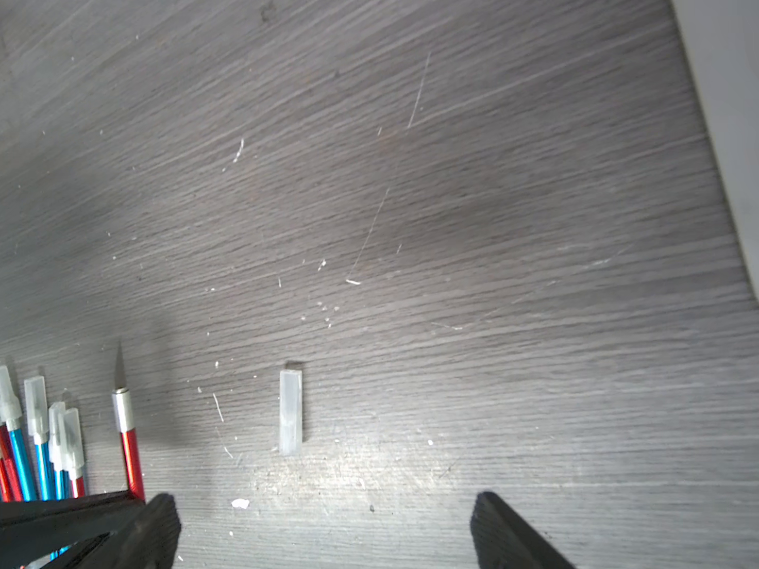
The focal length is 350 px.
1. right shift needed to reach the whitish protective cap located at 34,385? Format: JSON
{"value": false}
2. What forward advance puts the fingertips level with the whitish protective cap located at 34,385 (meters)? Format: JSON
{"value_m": 0.15}
